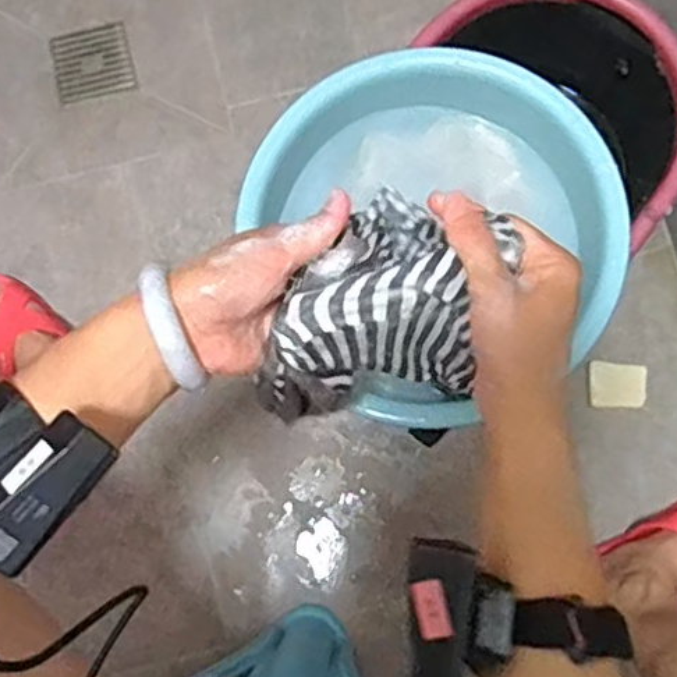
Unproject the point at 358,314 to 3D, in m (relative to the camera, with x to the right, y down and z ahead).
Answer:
(0.011, -0.013, 0.444)

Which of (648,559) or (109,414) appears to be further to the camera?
(648,559)

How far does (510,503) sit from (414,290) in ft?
0.397

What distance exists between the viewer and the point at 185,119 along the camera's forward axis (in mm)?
998

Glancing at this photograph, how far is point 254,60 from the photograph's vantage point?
101.3 centimetres

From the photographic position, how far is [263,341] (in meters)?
0.456

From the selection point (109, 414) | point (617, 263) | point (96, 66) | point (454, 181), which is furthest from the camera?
point (96, 66)

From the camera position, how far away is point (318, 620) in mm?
866

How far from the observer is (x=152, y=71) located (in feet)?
3.301

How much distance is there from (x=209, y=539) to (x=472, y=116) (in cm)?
54.0

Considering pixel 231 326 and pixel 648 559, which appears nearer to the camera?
pixel 231 326

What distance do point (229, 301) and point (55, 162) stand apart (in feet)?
2.171

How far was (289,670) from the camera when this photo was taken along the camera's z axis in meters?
0.729

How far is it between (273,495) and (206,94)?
0.490m

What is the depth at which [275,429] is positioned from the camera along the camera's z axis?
3.044 ft

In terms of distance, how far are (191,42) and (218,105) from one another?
88 millimetres

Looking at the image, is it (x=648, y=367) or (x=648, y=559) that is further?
(x=648, y=367)

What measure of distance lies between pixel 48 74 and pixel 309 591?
2.286ft

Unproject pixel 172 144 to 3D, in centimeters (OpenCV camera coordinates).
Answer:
(-20.2, -23.6, 99.5)

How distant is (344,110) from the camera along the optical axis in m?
0.651

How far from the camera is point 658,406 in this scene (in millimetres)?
903

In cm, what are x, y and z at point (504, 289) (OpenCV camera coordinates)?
(8.4, -2.5, 41.3)

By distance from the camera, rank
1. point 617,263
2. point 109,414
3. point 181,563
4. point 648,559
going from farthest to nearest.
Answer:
point 181,563, point 648,559, point 617,263, point 109,414
